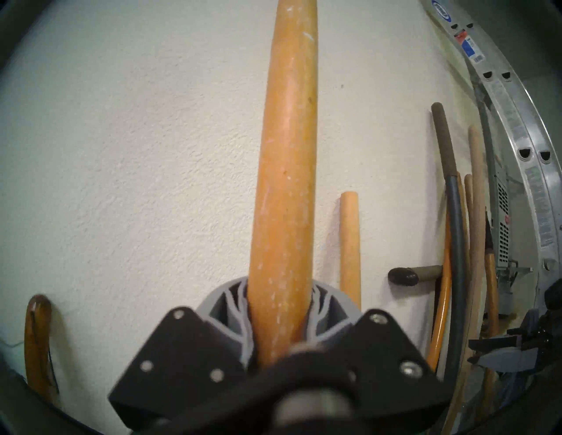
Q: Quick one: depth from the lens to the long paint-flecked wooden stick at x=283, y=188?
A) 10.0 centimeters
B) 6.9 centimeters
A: A
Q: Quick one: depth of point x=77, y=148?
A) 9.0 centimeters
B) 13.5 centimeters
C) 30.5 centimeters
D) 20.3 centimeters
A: D
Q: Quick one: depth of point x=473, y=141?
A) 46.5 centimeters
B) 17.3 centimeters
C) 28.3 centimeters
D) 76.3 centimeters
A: A
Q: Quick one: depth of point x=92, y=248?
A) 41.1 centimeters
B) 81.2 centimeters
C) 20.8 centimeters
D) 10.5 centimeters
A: C
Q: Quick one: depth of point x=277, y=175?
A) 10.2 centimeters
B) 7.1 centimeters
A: A
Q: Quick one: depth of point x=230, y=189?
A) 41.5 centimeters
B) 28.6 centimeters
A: B
